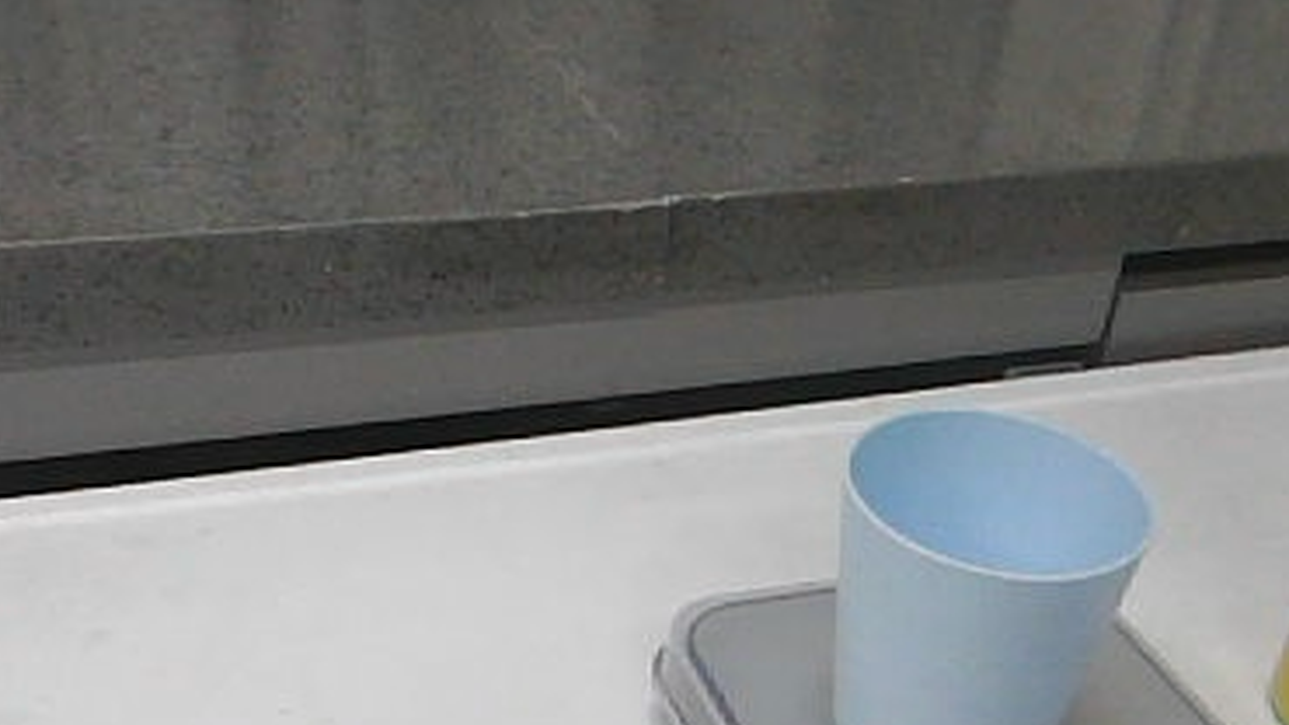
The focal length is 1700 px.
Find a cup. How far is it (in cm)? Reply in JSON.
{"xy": [991, 528], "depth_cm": 45.4}
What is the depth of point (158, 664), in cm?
52.6
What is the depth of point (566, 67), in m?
0.708
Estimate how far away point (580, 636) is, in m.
0.553
